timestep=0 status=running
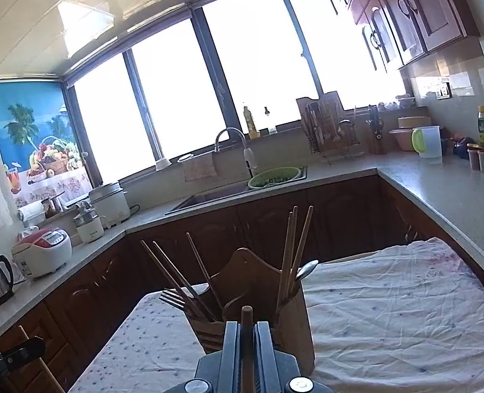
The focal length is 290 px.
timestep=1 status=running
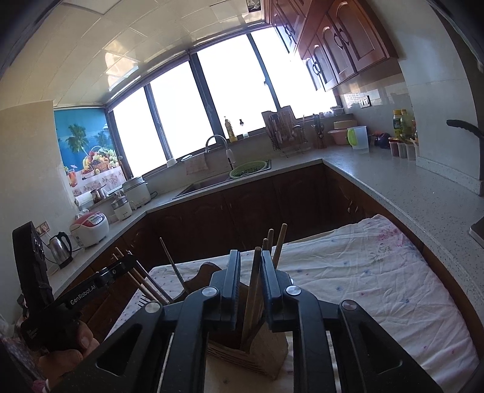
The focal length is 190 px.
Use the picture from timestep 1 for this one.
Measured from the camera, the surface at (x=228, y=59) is 150 centimeters away.
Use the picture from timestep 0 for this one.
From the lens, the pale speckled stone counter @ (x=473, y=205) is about 56 centimeters away.
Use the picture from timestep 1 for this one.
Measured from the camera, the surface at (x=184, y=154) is 196 centimeters away.
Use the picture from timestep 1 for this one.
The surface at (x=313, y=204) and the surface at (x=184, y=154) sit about 149 centimeters from each other.
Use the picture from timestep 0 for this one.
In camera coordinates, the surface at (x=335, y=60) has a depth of 183 centimeters.
